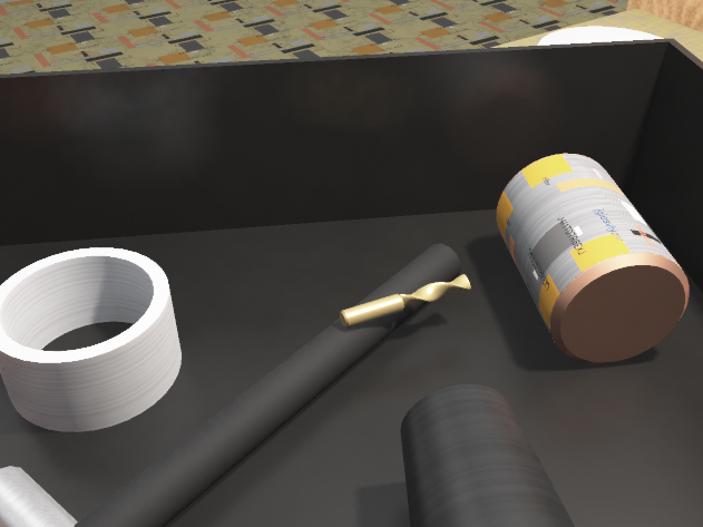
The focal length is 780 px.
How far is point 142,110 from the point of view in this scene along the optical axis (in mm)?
472

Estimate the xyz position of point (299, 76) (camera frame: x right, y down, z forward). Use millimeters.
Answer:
(-32, -114, 471)

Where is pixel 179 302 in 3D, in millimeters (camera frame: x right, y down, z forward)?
(-104, 24, 468)

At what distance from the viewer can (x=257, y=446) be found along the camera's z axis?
370 millimetres

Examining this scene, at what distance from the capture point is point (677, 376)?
418mm

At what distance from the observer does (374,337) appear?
16.51 inches

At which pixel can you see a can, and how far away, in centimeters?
[589, 260], 38.7 centimeters

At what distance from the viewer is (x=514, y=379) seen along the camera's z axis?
1.365 feet

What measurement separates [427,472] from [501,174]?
28.2 cm

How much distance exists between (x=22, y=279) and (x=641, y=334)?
0.33m

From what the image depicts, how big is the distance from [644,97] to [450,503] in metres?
0.34

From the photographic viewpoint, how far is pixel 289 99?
1.574 ft

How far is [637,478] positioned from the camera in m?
0.36

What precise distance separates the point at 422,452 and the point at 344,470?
0.07 m

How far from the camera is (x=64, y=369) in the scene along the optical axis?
14.26 inches
